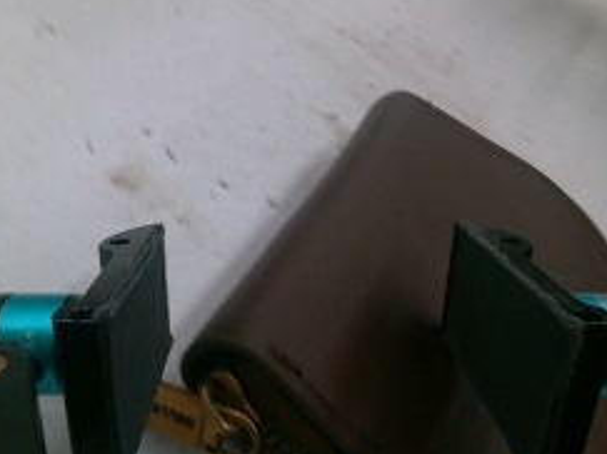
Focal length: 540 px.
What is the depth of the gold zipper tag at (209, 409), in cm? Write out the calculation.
Actual size ≈ 1.7 cm
Endpoints: (160, 387), (257, 432)
Size in the image = √((257 - 160)² + (432 - 387)²) = 107 px
Distance = focal length · actual size / size in the image = 540 · 1.7 / 107 = 8.6 cm
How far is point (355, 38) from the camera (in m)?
0.217
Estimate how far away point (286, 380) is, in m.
0.076
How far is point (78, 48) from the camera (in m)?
0.155
